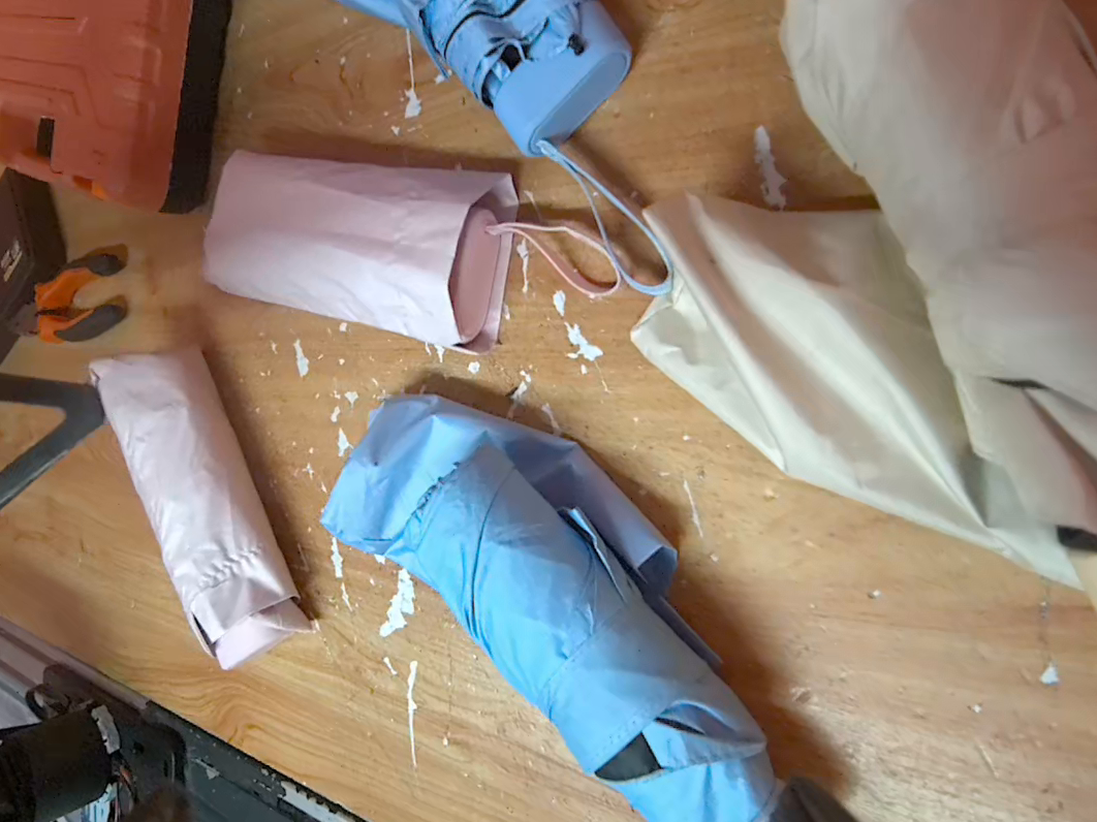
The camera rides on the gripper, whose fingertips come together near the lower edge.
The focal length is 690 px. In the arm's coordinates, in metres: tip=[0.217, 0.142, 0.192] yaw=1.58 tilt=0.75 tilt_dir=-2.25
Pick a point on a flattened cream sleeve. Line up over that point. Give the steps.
Flattened cream sleeve: pixel (805, 377)
Where the gripper would land: (797, 573)
Error right in the picture: about 0.008 m
Error up in the picture: about 0.063 m
Picture right, in the arm's axes = (cos(yaw), sin(yaw)) = (cos(1.58), sin(1.58)) = (-0.009, 1.000)
Picture up, in the arm's axes = (-sin(yaw), cos(yaw)) = (-1.000, -0.009)
Move = error right * picture right + error up * picture up = 0.008 * (-0.009, 1.000) + 0.063 * (-1.000, -0.009) = (-0.063, 0.007) m
Goal = tip + move = (0.217, 0.142) + (-0.063, 0.007) = (0.154, 0.149) m
Distance to move = sqrt((-0.063)^2 + 0.007^2) = 0.063 m
Lined up before moving (within 0.02 m)? 0.063 >= 0.02, so no
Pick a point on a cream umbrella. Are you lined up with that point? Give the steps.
Cream umbrella: pixel (1041, 225)
Where the gripper would land: (797, 573)
Error right in the picture: about 0.063 m
Error up in the picture: about 0.091 m
Picture right, in the arm's axes = (cos(yaw), sin(yaw)) = (cos(1.58), sin(1.58)) = (-0.009, 1.000)
Picture up, in the arm's axes = (-sin(yaw), cos(yaw)) = (-1.000, -0.009)
Move = error right * picture right + error up * picture up = 0.063 * (-0.009, 1.000) + 0.091 * (-1.000, -0.009) = (-0.092, 0.062) m
Goal = tip + move = (0.217, 0.142) + (-0.092, 0.062) = (0.125, 0.204) m
Distance to move = sqrt((-0.092)^2 + 0.062^2) = 0.111 m
Lined up (within 0.02 m)? 0.111 >= 0.02, so no
